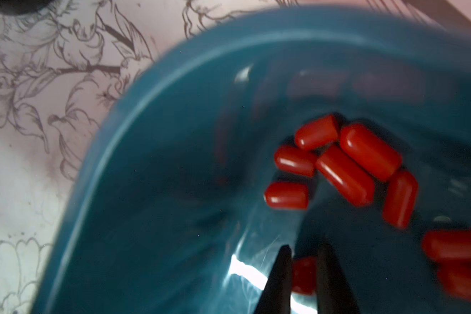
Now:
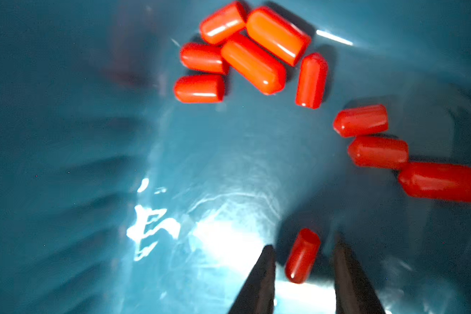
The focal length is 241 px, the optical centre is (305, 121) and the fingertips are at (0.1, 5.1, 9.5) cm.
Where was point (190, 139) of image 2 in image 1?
[272, 234]
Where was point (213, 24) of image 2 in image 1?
[308, 134]
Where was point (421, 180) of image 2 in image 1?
out of view
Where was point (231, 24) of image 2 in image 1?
[325, 136]
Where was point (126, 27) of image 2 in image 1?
[226, 130]
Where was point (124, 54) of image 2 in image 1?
[223, 155]
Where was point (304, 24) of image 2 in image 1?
[397, 142]
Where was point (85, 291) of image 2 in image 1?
out of view
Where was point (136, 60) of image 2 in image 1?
[234, 160]
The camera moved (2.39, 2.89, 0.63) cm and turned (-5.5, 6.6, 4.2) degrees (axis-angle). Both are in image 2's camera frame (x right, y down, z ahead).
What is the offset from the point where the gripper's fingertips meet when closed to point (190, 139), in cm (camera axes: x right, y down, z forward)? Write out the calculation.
In image 1: (272, 234)
Lens distortion: small, but non-square pixels can throw off triangulation
Estimated depth ≈ 9.9 cm
Right of the camera = (x - centre x) * depth / focal length = (190 - 305) * 9.9 / 241 = -4.7 cm
Down from the camera = (y - centre y) * depth / focal length = (139 - 121) * 9.9 / 241 = 0.7 cm
Offset = (right, down, depth) - fingertips = (-4.7, 0.7, 9.9) - (0.1, 5.1, 9.5) = (-4.8, -4.4, 0.4) cm
Would the fingertips close on that exact spot? no
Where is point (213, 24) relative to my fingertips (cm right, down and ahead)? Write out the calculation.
In image 1: (308, 134)
Lens distortion: small, but non-square pixels can throw off triangulation
Estimated depth ≈ 8.7 cm
Right of the camera ≈ -3.3 cm
Down from the camera ≈ -3.3 cm
Offset = (right, down, depth) - fingertips = (-3.3, -3.3, 8.7) - (0.1, 5.1, 9.5) = (-3.4, -8.4, -0.8) cm
Would the fingertips close on that exact spot? no
